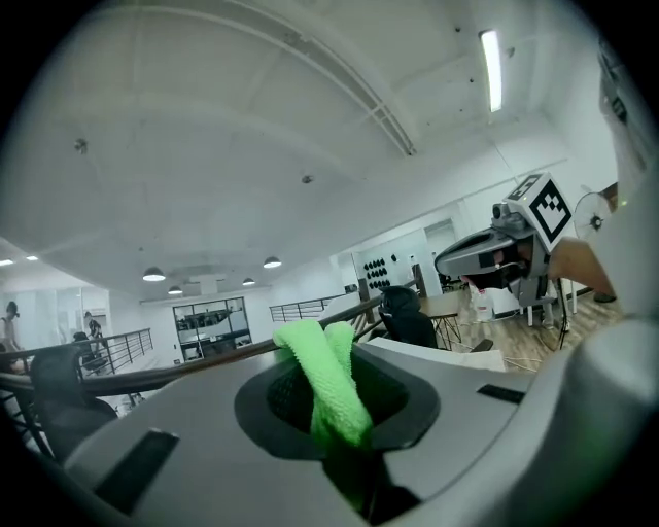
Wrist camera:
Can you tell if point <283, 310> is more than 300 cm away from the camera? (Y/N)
Y
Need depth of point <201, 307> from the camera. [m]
5.040 m
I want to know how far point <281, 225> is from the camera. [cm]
446.5 cm
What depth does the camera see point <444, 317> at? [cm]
120.7 cm
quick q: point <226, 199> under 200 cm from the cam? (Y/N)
N
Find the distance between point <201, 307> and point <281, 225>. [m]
4.724 m
